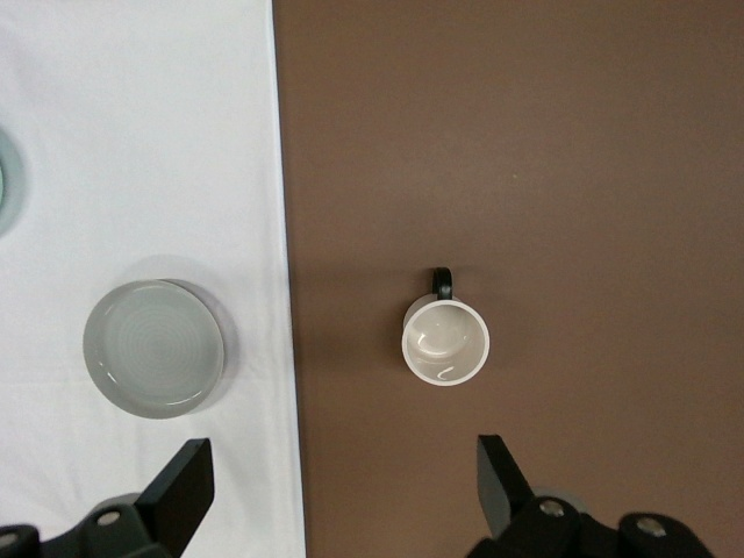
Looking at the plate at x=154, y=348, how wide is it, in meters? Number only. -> 0.183
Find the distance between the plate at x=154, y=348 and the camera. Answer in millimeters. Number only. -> 586
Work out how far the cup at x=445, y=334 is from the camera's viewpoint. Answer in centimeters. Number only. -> 56.8
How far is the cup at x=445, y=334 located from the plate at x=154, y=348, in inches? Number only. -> 14.9
